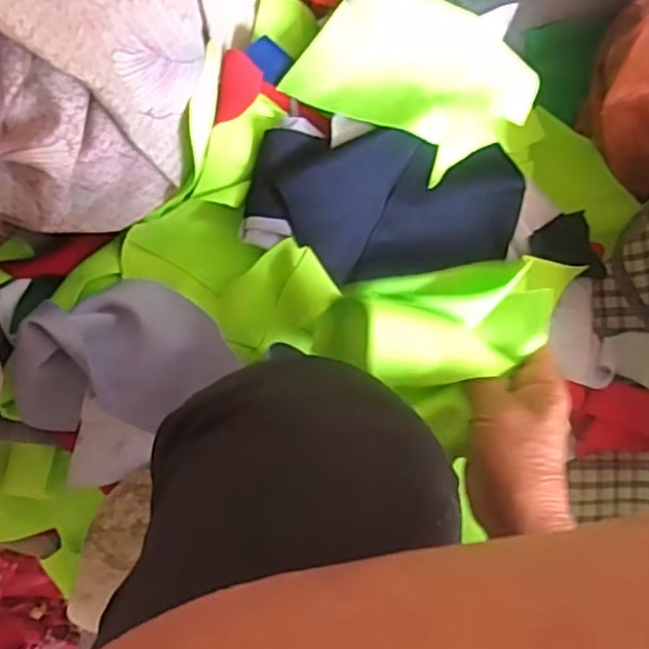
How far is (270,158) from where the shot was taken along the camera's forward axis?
19.96 inches

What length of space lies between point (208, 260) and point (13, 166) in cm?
14.8

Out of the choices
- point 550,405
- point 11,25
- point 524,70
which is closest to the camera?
point 11,25

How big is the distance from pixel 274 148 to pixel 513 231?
21.3cm

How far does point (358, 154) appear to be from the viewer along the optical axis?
1.735ft

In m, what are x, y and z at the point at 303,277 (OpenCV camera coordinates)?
(-0.016, -0.035, 0.520)

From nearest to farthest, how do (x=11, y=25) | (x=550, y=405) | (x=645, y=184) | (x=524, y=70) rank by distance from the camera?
(x=11, y=25), (x=550, y=405), (x=524, y=70), (x=645, y=184)

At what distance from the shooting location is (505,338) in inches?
16.21

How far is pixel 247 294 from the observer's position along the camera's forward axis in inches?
20.66

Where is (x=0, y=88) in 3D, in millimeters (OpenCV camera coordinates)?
(-176, -128, 377)

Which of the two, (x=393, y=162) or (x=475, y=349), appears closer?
(x=475, y=349)

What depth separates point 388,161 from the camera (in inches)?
21.19

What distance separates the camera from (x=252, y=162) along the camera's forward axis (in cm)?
50.9

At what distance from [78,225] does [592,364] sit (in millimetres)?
425

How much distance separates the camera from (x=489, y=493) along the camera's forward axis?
383 mm

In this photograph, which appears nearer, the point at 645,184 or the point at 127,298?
the point at 127,298

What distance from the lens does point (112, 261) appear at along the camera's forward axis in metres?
0.510

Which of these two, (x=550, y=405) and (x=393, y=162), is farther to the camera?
(x=393, y=162)

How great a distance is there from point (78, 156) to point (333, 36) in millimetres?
221

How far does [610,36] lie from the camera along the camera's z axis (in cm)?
60.0

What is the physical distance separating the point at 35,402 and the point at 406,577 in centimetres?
37.5

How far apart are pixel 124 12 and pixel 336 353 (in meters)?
0.245

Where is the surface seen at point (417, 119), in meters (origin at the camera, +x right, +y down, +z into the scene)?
(0.072, -0.159, 0.533)
